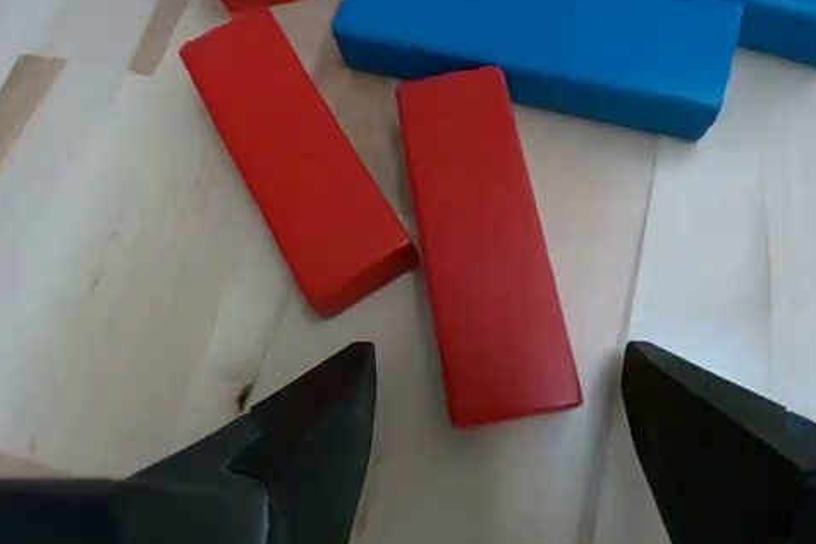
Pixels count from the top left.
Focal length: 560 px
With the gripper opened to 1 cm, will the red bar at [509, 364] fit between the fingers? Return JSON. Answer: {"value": false}
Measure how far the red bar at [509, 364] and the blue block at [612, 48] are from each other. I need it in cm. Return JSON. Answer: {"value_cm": 7.4}
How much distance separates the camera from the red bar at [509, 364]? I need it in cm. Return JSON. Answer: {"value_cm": 10.4}
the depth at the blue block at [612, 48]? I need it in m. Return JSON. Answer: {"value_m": 0.123}
